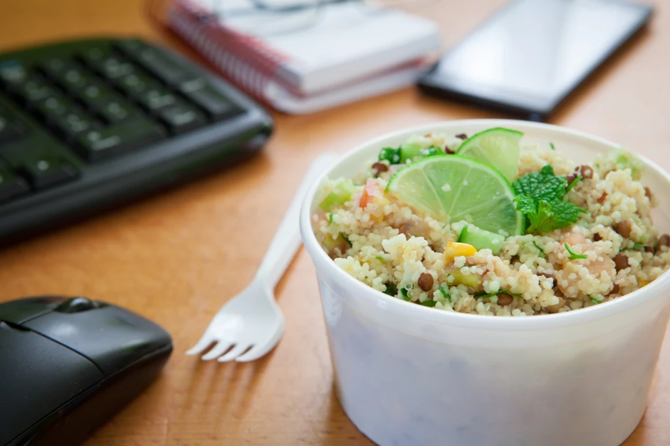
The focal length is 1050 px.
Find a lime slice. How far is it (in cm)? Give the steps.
Location: (458, 192)
Edges: (395, 173), (523, 215)
Span in pixels = √((523 - 395)² + (215 - 173)²) = 135 px
Actual span ≈ 4.4 cm
Distance from the camera = focal length · actual span / span in pixels = 1050 · 4.4 / 135 = 34.2 cm
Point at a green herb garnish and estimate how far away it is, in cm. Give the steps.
Location: (545, 201)
Edges: (525, 174), (564, 227)
Span in pixels = √((564 - 525)² + (227 - 174)²) = 66 px
Actual span ≈ 2.1 cm
Distance from the camera = focal length · actual span / span in pixels = 1050 · 2.1 / 66 = 33.4 cm
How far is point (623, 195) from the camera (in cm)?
33.8
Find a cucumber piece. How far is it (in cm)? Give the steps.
Location: (481, 239)
Edges: (460, 233), (502, 244)
Span in pixels = √((502 - 460)² + (244 - 233)²) = 43 px
Actual span ≈ 1.3 cm
Distance from the camera = focal length · actual span / span in pixels = 1050 · 1.3 / 43 = 31.7 cm
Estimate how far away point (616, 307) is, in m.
0.295
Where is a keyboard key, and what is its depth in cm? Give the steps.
Location: (118, 138)
Edges: (78, 148), (159, 129)
Span in pixels = √((159 - 78)² + (148 - 129)²) = 83 px
Actual span ≈ 3.8 cm
Distance from the camera = focal length · actual span / span in pixels = 1050 · 3.8 / 83 = 48.1 cm
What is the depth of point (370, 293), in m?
0.307
